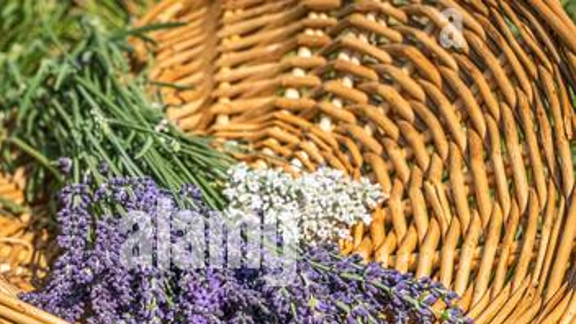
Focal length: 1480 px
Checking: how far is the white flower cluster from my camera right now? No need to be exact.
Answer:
Close to 84 cm.
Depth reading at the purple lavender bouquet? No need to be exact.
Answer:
The purple lavender bouquet sits about 75 cm away.
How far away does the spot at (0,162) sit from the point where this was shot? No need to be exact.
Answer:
Maybe 100 cm.
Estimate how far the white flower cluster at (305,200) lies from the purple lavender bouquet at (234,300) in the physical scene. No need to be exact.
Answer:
About 12 cm apart.
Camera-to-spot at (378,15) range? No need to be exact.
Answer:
The spot at (378,15) sits about 93 cm away.
